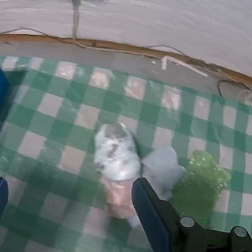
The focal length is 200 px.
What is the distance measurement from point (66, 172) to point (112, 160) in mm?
70

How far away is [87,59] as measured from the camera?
0.866 metres

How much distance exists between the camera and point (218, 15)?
0.671 meters

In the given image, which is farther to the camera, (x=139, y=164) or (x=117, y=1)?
(x=117, y=1)

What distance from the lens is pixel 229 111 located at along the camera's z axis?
0.336m

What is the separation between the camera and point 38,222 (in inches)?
8.70

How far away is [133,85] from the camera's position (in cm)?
32.7

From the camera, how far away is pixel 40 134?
271mm

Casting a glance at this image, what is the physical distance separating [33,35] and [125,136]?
2.919 ft

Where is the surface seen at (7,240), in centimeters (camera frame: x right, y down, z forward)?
(-14.1, 15.0, 19.6)

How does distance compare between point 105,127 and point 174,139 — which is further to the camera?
point 174,139

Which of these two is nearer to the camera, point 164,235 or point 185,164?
point 164,235

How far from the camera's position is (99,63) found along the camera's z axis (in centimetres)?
86.3

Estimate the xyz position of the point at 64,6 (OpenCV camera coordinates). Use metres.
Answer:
(-0.229, -0.510, 0.725)

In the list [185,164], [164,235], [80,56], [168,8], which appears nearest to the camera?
[164,235]

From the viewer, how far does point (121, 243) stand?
23.4cm

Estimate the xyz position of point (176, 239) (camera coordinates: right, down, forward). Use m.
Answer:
(0.023, 0.045, 0.072)

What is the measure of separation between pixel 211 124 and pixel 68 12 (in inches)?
29.42

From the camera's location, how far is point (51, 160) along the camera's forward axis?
10.30 inches

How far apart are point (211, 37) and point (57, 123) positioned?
2.587ft

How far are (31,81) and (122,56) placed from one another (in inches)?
25.91

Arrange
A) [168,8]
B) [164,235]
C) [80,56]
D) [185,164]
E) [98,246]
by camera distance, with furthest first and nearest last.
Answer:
[80,56] → [168,8] → [185,164] → [98,246] → [164,235]

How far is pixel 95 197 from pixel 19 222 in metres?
0.107
